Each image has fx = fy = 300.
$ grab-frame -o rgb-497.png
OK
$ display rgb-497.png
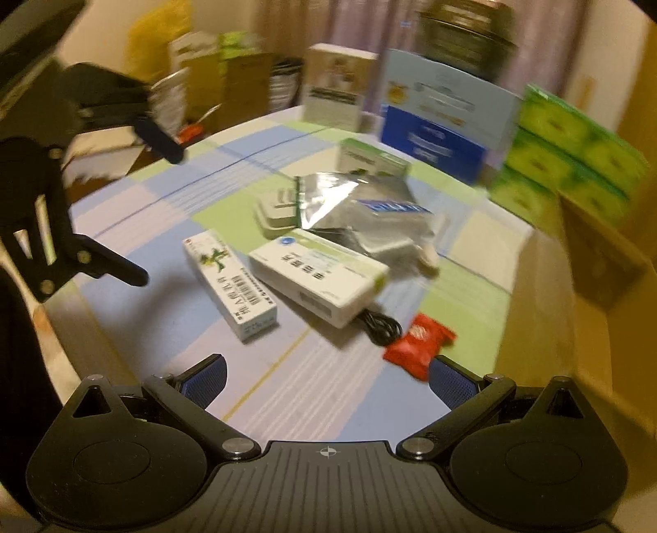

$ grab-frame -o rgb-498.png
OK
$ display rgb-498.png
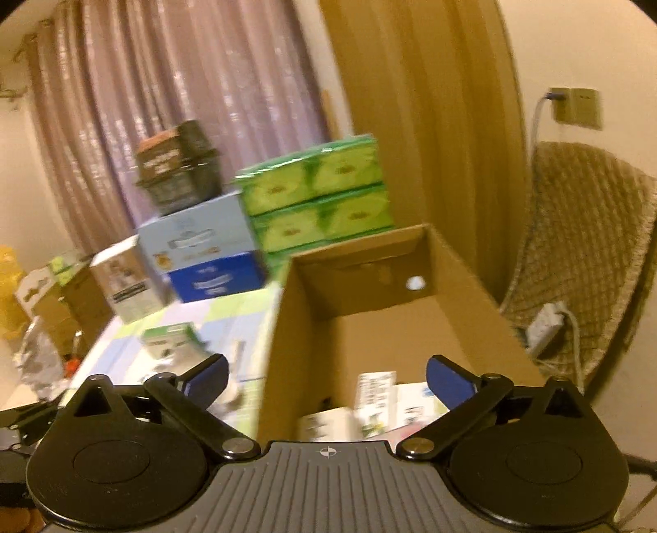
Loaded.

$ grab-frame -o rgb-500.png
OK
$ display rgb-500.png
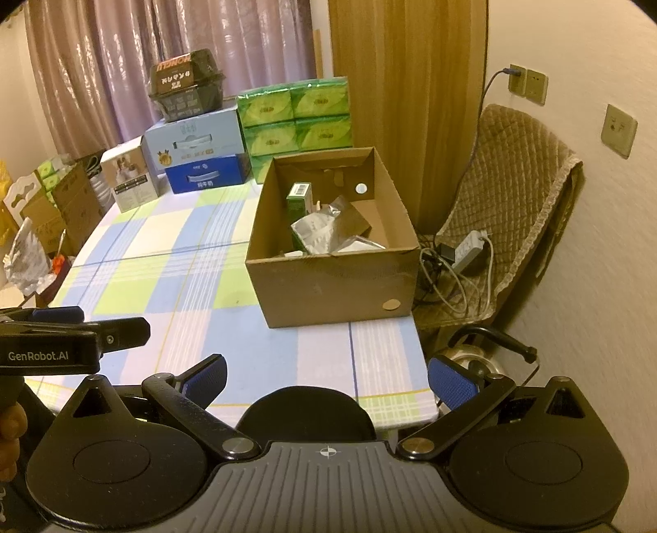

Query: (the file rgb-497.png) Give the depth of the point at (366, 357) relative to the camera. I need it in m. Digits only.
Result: 0.269
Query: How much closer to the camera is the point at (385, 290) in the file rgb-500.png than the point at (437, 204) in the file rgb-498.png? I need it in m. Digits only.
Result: 0.376
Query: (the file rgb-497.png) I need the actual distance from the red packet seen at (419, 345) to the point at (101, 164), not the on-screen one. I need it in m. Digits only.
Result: 1.044
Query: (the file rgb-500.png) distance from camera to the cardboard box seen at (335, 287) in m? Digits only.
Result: 0.386
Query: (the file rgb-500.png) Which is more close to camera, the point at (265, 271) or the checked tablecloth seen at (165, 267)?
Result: point at (265, 271)
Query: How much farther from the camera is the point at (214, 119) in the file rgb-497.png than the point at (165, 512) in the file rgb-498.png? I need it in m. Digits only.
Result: 1.016
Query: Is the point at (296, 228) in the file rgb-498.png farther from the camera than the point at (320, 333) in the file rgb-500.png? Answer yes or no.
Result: yes
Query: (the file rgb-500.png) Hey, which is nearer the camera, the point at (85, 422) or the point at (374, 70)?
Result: point at (85, 422)
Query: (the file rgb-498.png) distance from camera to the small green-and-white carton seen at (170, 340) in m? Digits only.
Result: 0.503
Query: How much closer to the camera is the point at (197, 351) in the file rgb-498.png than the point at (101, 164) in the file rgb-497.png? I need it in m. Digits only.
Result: 0.287
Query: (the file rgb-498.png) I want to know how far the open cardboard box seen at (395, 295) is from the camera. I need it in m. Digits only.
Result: 0.485
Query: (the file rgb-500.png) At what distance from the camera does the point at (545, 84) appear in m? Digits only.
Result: 0.491
